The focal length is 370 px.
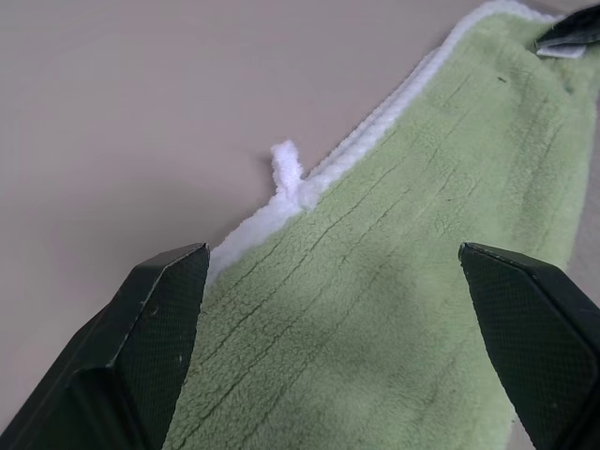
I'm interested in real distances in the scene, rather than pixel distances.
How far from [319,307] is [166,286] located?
0.073m

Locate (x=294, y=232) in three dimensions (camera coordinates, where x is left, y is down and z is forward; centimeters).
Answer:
(0.2, 0.3, 14.8)

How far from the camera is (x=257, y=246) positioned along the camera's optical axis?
0.144 metres

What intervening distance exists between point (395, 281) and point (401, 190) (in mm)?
46

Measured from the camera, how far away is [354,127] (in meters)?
0.197

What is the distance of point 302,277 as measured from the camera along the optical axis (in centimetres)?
14.0

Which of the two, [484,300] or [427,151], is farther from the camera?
[427,151]

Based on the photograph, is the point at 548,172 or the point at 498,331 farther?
the point at 548,172

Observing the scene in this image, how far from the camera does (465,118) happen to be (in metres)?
0.201

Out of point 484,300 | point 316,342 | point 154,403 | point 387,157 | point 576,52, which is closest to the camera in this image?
point 154,403

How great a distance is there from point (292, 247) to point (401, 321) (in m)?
0.050

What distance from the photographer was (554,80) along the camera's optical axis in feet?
0.750

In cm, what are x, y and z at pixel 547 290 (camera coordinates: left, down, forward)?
(-4.6, 1.2, 6.8)

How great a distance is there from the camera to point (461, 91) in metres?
0.212

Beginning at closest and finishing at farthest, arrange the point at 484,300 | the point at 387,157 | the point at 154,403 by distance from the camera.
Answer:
1. the point at 154,403
2. the point at 484,300
3. the point at 387,157

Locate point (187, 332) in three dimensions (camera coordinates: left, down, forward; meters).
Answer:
(0.026, 0.024, 0.084)

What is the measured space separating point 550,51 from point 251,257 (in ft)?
0.816

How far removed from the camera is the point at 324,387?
0.122 m

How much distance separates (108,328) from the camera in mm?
61

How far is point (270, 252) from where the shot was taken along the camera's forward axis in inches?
5.62

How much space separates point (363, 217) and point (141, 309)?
0.110 meters

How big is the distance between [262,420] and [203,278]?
5.0 centimetres

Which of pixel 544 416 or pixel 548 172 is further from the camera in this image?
pixel 548 172
